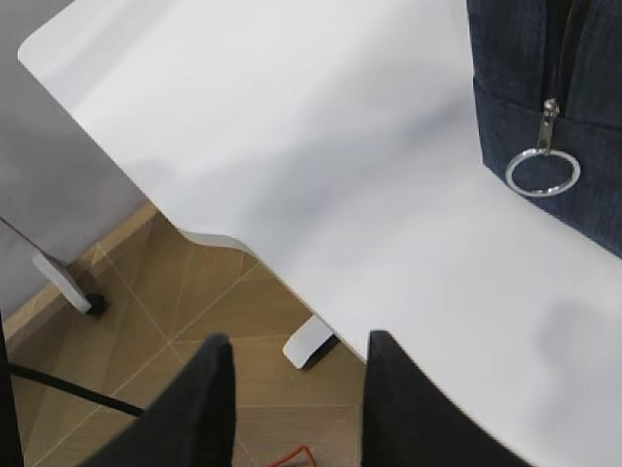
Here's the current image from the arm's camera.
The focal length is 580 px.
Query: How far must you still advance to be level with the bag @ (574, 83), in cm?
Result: 12.5
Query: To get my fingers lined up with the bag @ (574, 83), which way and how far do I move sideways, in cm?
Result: 10.8 right
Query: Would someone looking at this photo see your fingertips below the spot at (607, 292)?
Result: yes
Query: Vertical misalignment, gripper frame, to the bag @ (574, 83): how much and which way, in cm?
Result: 3.9 up
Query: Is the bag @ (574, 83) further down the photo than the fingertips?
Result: no
